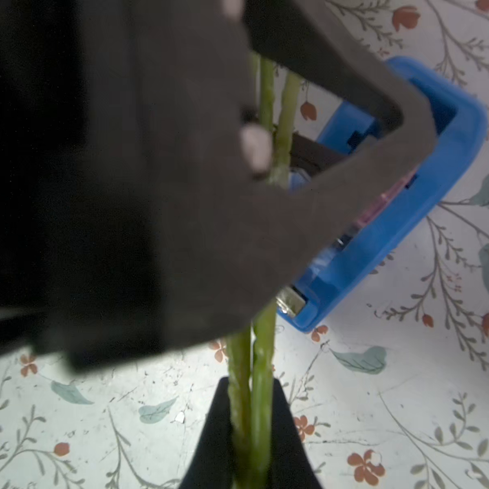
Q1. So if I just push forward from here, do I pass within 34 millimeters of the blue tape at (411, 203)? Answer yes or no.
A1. no

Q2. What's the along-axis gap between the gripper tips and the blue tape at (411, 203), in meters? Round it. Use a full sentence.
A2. Looking down the gripper's axis, the fingertips are behind the blue tape at (411, 203) by 0.04 meters.

